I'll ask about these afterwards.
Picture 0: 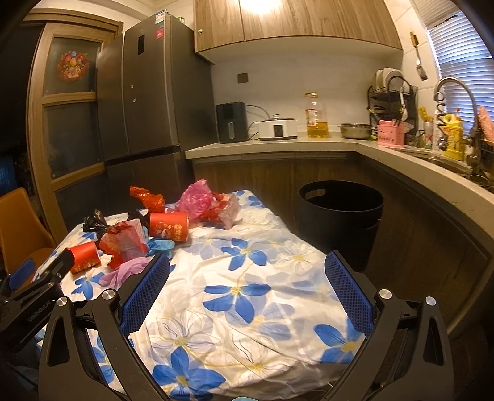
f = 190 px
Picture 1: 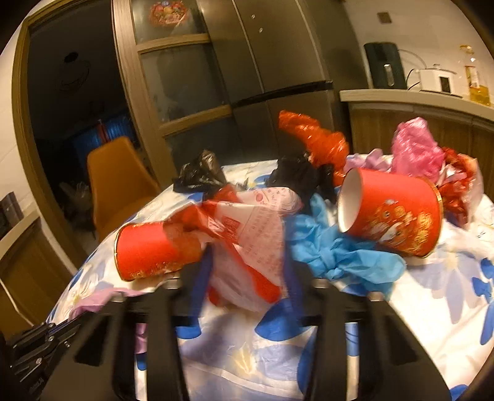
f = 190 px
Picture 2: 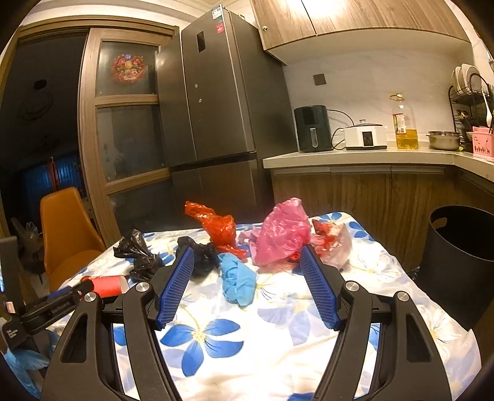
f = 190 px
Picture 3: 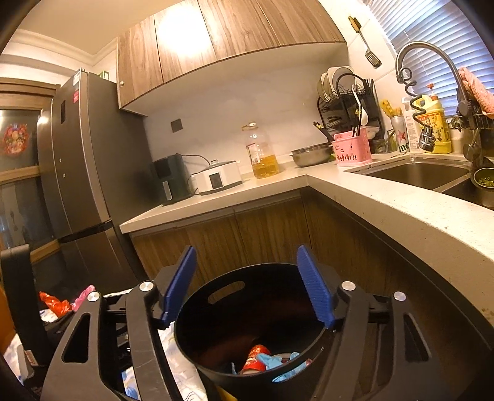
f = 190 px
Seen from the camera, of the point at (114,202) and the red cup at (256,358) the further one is the point at (114,202).
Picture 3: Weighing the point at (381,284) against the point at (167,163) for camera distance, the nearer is the point at (381,284).
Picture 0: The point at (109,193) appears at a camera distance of 125.2 cm.
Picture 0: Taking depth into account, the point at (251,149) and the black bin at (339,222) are 76.1 cm apart.
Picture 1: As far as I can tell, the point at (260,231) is 10.0 cm from the camera.
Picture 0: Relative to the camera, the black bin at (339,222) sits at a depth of 34.3 cm.
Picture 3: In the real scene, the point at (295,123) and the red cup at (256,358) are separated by 133.0 cm, point to point.
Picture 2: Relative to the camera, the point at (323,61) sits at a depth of 106.3 cm.
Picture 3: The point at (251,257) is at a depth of 85.8 cm.
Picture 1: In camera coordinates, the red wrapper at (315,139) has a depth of 23.6 cm.
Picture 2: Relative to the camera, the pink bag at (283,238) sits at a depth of 30.3 cm.
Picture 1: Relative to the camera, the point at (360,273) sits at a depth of 11.4 cm.
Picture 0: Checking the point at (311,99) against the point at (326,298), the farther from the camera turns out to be the point at (311,99).
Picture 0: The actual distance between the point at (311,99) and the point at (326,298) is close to 128.6 cm.
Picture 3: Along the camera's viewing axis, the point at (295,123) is 123.8 cm out.
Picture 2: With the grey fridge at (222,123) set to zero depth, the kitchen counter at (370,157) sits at -23.2 cm.
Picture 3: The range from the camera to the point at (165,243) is 88.7 cm.
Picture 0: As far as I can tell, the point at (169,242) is 37.1 cm from the camera.
